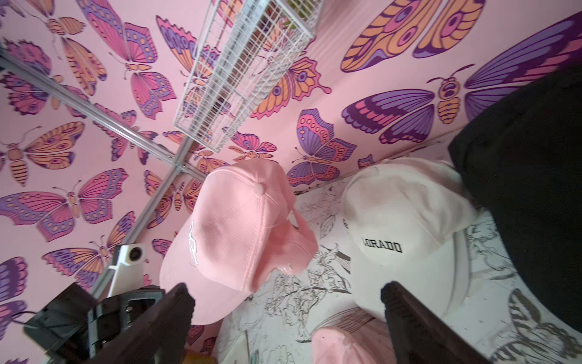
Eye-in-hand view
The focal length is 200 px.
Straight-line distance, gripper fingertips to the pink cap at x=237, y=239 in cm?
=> 15.1 centimetres
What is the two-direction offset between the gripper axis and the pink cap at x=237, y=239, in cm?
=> left 5.7 centimetres; down 7.5 centimetres
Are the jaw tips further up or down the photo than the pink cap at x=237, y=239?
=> down
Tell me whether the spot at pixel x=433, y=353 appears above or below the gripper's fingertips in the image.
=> below
